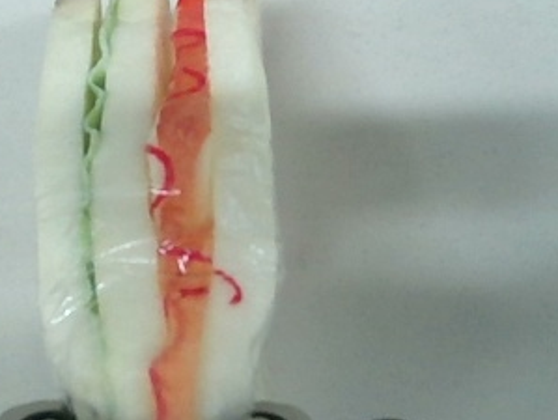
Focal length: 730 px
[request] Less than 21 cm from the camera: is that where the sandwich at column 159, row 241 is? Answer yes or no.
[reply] yes
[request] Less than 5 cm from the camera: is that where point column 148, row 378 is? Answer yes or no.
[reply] no
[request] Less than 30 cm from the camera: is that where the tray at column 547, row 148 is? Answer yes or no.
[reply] yes
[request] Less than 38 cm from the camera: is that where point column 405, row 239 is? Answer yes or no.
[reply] yes
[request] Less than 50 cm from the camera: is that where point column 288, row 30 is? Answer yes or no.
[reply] yes
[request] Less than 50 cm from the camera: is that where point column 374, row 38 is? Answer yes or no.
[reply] yes
